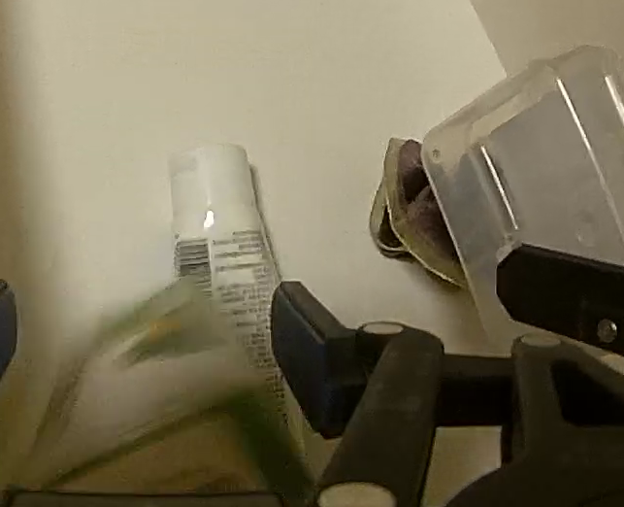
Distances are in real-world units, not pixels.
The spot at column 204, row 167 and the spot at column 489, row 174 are 10 cm apart.
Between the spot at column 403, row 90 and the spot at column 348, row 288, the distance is 9 cm.
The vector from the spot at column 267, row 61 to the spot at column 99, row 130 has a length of 8 cm.
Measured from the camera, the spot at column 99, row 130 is 26 cm away.
